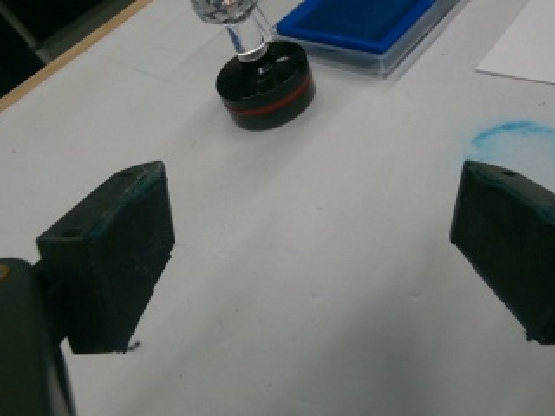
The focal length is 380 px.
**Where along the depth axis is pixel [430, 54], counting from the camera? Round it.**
Roughly 20 centimetres.

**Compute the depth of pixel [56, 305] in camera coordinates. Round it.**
Roughly 7 centimetres.

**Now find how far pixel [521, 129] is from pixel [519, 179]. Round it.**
Roughly 9 centimetres.

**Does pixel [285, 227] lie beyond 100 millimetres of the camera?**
Yes.

